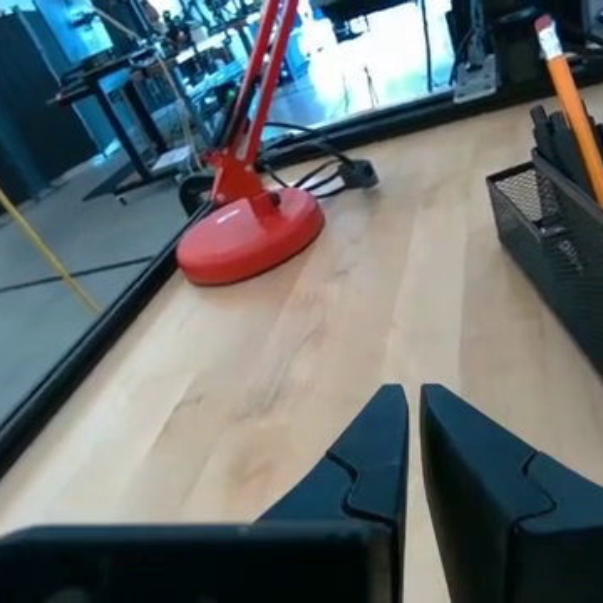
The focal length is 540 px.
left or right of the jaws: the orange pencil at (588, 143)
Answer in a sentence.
Pretty sure it's right.

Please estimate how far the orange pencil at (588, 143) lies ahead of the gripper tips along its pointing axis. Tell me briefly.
Roughly 0.128 m.

